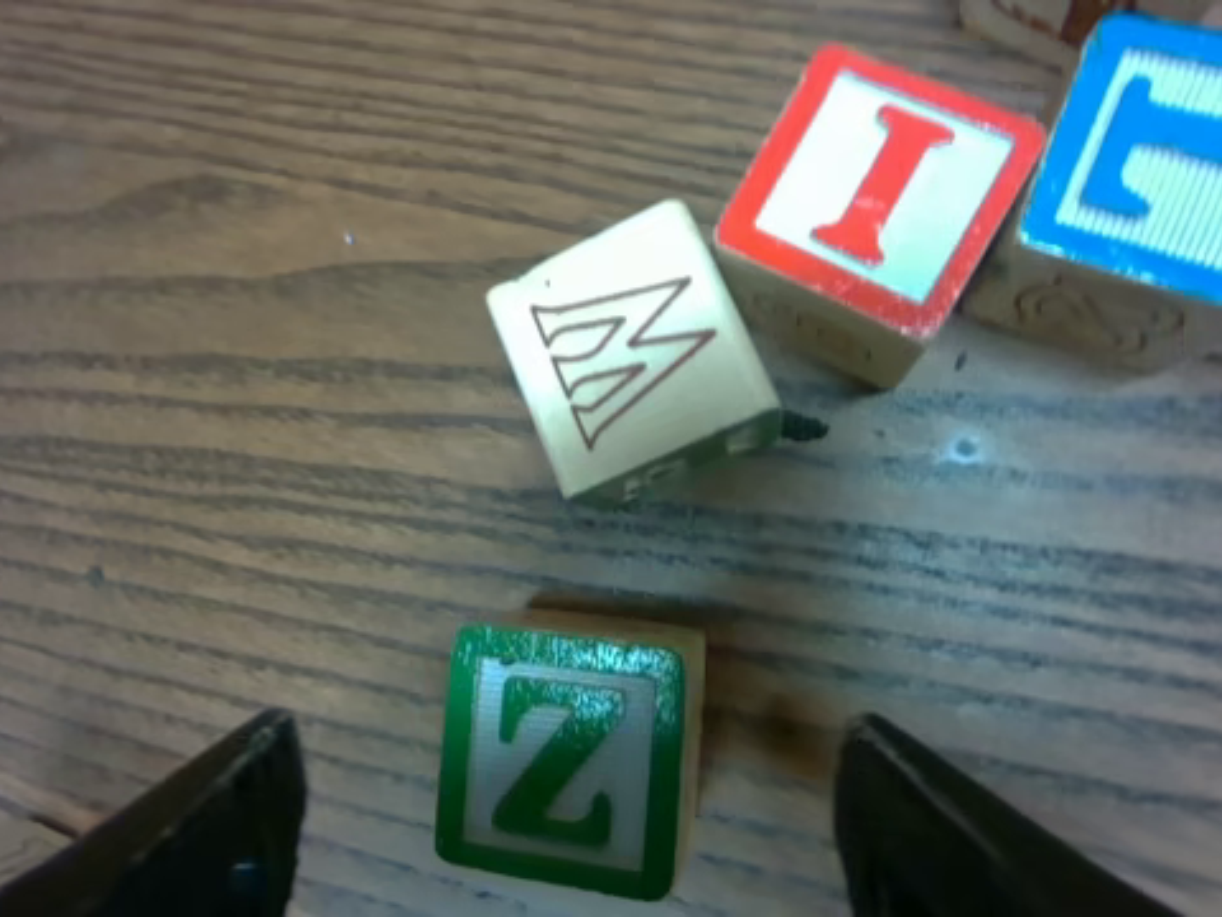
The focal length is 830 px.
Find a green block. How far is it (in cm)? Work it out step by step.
Position in the image: (576, 699)
Edges: (443, 740), (696, 767)
Size in pixels = √((696 - 443)² + (767 - 740)²) = 254 px
True size ≈ 3.1 cm
Depth = focal length · true size / size in pixels = 830 · 3.1 / 254 = 10.1 cm
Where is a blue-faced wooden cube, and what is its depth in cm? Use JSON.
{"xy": [1159, 255], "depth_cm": 9.2}
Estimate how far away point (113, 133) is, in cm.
16.6
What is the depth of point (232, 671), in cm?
14.5
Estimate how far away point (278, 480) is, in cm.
14.8
